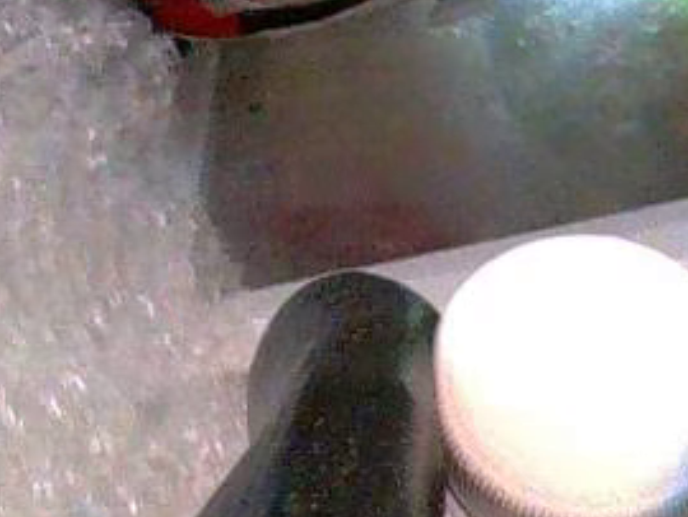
Not the pixel distance, the real one: how far is the white cap near (x=587, y=390) from the surface at (x=301, y=24) in metres? No need to be exact. Leave out the unit.

0.38

The white cap near (x=587, y=390): more than 0.034 meters from the lens or not?

Yes

The surface at (x=314, y=6) from the surface at (x=528, y=250), distance in metres? No need to be exact. Leave out the unit.

0.36

Less than 0.57 meters between the lens and the surface at (x=276, y=54)?

Yes

Compute the norm of the vector from the surface at (x=375, y=192) to the surface at (x=85, y=396). (Unit: metres) No need to be exact. Leave out the unit.

0.24

Give me the depth of the surface at (x=528, y=250). (Unit: metres) No need to be exact. Leave out the unit.

0.09

depth of the surface at (x=572, y=510)
(Unit: metres) No need to be exact. Leave out the unit.

0.08

